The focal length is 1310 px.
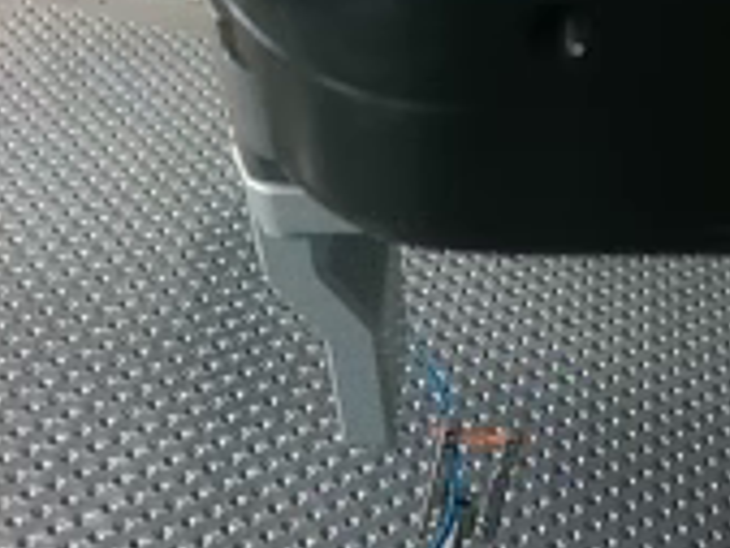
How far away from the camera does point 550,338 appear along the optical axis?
2.737 feet

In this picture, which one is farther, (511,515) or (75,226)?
(75,226)

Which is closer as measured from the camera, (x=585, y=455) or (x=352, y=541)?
(x=352, y=541)

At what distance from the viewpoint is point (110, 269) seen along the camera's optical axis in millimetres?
838

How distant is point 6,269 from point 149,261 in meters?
0.083

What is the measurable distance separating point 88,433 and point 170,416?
4.4 centimetres

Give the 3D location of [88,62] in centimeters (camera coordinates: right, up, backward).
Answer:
(-20.5, 15.8, -103.6)

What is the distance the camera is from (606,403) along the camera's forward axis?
2.587ft

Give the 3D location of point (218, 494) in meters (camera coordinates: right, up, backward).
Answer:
(-0.077, -0.116, -0.697)

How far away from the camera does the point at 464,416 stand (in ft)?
2.509

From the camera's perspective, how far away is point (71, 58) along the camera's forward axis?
40.82 inches

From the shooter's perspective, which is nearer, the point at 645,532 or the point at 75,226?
the point at 645,532

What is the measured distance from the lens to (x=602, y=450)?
0.755 metres

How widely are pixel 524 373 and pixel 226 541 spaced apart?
0.226m

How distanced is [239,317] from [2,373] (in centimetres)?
14.0

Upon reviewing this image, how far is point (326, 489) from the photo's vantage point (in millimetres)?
707

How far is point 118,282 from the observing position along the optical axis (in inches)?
32.64

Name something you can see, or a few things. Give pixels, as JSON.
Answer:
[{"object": "clip", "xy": [472, 437]}]
